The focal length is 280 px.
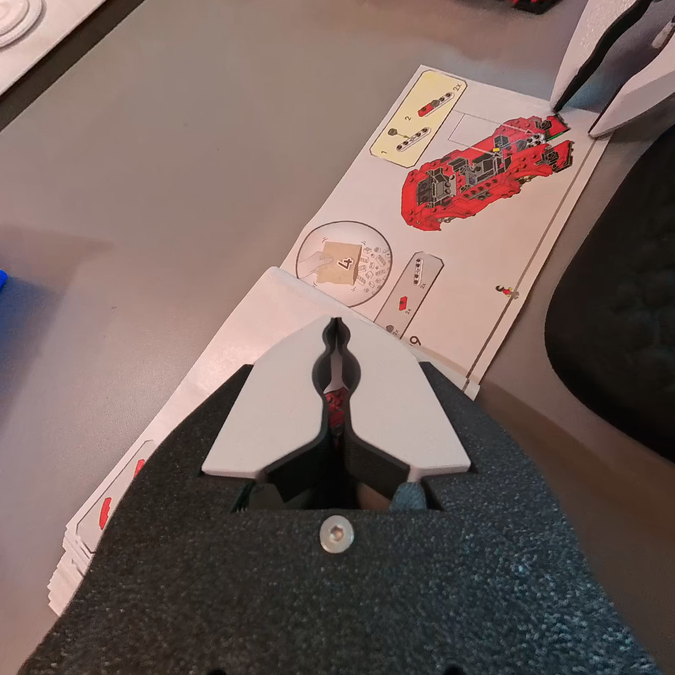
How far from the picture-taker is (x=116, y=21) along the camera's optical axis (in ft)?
0.878

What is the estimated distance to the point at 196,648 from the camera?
0.039 meters

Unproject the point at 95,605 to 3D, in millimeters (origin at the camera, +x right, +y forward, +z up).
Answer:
(-39, 45, -43)

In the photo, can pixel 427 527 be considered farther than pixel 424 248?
No

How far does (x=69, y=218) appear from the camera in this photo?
0.207 metres

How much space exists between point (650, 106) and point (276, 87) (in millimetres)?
226

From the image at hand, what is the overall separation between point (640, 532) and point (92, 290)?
1.018 ft

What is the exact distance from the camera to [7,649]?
0.134 metres

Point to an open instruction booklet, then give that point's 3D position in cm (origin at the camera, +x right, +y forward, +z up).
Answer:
(456, 219), at (6.8, 16.1, 6.7)

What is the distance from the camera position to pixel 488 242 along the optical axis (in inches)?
6.08

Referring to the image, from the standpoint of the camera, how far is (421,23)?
0.208 metres

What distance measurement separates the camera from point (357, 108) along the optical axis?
196 millimetres

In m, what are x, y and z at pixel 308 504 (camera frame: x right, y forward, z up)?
(-0.013, 0.131, -0.077)

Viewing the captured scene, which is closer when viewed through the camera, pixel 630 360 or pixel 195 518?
pixel 195 518

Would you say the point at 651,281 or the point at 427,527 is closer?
the point at 427,527

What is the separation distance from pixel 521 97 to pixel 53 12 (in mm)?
444

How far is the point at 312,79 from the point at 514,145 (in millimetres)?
151

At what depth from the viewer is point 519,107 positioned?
17.6 cm
